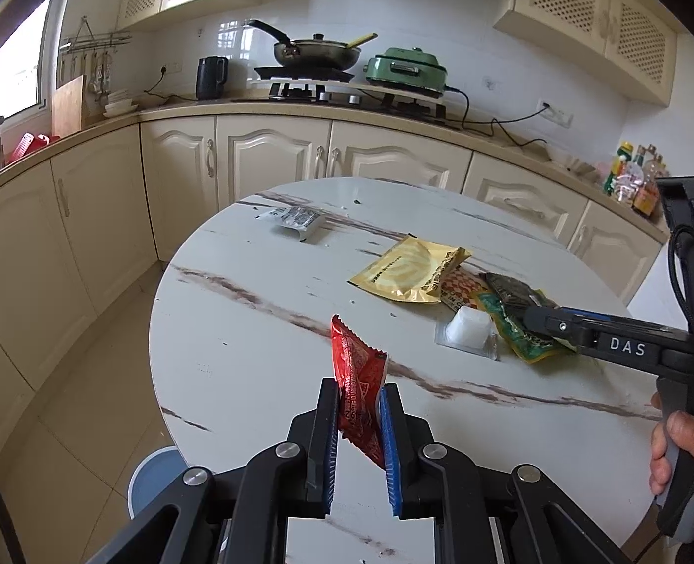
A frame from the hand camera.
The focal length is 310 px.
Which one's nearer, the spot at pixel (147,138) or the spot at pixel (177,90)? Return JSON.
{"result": "spot at pixel (147,138)"}
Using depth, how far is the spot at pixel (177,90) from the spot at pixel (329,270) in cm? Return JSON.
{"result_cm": 181.4}
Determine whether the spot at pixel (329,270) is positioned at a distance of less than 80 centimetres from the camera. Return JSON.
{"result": true}
